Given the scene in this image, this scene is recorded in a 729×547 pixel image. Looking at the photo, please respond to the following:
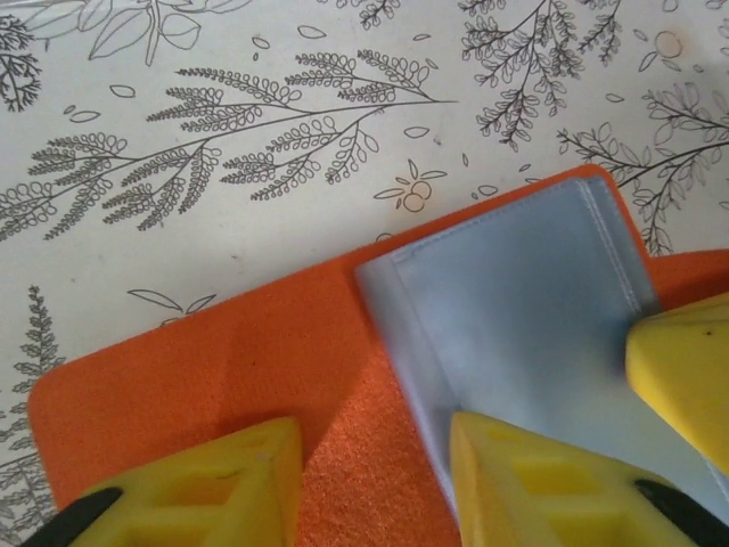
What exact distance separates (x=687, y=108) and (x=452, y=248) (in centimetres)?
9.2

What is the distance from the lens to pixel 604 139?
123 mm

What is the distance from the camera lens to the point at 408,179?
11.1cm

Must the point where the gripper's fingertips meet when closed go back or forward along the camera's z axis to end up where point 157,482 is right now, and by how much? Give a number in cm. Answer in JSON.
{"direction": "back", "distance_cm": 2.8}

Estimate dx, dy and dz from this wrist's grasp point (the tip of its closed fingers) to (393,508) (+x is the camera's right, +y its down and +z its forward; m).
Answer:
(0.004, 0.018, 0.004)

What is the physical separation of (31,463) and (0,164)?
0.208 ft

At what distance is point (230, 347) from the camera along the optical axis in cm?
9.6

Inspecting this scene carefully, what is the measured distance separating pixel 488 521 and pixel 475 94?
0.330 ft

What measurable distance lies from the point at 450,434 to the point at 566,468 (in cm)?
3.1

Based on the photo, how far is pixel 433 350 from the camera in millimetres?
99

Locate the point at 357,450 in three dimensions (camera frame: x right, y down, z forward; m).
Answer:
(-0.003, 0.039, 0.098)

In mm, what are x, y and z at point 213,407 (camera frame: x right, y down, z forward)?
(-33, 28, 94)

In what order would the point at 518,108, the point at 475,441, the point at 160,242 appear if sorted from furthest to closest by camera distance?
the point at 518,108
the point at 160,242
the point at 475,441

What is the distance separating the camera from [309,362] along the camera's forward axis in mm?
98

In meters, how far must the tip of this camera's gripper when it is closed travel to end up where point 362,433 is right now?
0.006

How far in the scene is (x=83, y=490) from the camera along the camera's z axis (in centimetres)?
8.8

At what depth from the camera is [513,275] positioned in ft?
0.339

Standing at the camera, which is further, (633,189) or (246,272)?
(633,189)

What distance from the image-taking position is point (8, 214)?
0.309 feet

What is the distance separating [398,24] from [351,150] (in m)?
0.039

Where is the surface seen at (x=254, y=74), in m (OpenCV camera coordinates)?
(-0.028, -0.049, 0.109)

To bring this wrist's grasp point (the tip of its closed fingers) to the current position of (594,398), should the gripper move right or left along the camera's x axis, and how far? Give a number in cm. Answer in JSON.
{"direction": "right", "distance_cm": 5.2}

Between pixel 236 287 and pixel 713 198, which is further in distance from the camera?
pixel 713 198

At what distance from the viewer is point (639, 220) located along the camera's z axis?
0.121m

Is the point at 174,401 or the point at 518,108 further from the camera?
the point at 518,108

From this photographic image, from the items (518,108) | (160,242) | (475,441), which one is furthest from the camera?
(518,108)

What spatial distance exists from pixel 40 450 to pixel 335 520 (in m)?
0.062
